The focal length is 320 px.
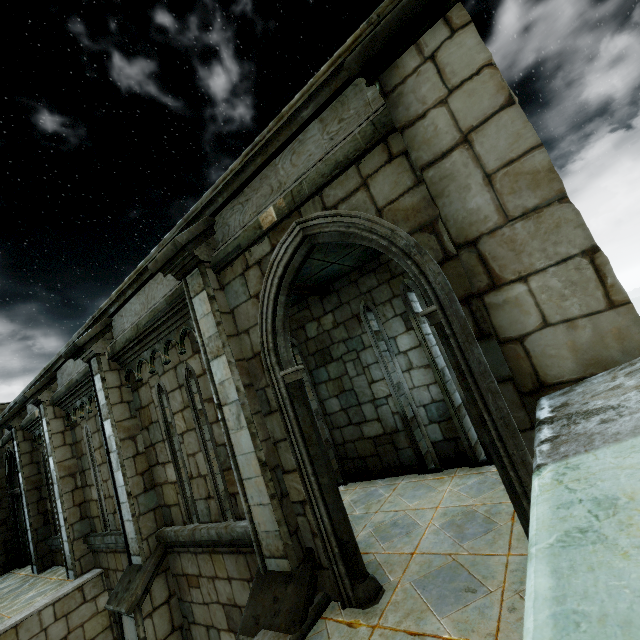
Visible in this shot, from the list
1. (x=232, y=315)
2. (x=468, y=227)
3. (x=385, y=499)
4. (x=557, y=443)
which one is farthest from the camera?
(x=385, y=499)

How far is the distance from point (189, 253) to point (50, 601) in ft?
26.8

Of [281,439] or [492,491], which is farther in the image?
[492,491]

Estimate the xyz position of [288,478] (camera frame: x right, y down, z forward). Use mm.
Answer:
(-376, 1892, 3820)

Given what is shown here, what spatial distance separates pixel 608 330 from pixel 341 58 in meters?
3.32

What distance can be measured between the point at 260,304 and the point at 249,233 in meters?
0.90

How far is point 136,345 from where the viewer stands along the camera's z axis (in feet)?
19.4

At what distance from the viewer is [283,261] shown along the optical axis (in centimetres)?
366

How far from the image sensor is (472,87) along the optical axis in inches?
87.0

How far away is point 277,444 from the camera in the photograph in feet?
12.8

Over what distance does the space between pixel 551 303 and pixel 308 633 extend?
12.3 feet

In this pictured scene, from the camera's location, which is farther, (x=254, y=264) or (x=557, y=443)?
(x=254, y=264)

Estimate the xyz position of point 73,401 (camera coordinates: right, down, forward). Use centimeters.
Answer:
(-615, 203, 799)

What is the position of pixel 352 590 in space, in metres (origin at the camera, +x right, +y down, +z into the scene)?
(0.34, 2.81, 3.32)

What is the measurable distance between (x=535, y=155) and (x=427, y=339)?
4.40 m

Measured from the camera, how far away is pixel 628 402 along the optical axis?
131 cm

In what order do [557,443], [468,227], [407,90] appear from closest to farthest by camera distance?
[557,443]
[468,227]
[407,90]

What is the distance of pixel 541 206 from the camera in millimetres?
2023

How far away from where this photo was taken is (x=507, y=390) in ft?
8.15

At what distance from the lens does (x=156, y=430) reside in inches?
234

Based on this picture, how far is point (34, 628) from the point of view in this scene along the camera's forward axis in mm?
6355

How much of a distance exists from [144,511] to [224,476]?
7.38ft
